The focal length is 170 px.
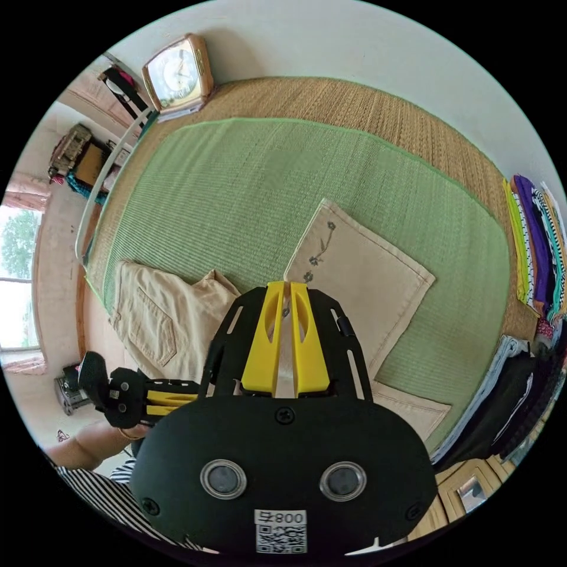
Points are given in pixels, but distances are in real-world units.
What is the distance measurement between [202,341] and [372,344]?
0.282 meters

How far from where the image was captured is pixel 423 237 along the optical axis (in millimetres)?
213

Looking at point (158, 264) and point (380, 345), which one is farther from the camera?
point (158, 264)

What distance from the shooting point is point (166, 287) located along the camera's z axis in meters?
0.270

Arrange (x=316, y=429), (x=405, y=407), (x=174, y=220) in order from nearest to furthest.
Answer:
(x=316, y=429)
(x=405, y=407)
(x=174, y=220)

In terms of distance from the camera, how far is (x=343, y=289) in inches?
9.36

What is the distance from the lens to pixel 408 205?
8.54 inches

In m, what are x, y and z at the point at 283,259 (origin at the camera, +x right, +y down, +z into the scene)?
(-0.003, -0.046, 0.260)

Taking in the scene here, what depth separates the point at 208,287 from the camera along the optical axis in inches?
10.02

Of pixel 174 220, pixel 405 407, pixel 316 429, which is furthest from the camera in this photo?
pixel 174 220

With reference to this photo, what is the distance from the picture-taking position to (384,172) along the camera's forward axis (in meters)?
0.222

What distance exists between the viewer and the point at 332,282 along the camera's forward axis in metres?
0.241

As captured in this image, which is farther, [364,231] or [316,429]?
[364,231]

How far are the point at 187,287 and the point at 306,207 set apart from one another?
0.239 meters

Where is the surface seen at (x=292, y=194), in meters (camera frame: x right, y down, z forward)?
(0.012, -0.161, 0.256)

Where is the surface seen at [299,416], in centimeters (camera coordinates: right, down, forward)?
(0.5, 4.2, 4.5)

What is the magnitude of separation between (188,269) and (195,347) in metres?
0.152

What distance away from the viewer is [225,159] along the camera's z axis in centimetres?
28.1

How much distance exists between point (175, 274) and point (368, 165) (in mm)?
430

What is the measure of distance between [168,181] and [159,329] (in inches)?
14.56

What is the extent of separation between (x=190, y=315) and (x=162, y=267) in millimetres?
149

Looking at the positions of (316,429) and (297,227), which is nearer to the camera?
(316,429)

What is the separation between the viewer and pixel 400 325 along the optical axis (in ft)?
0.725
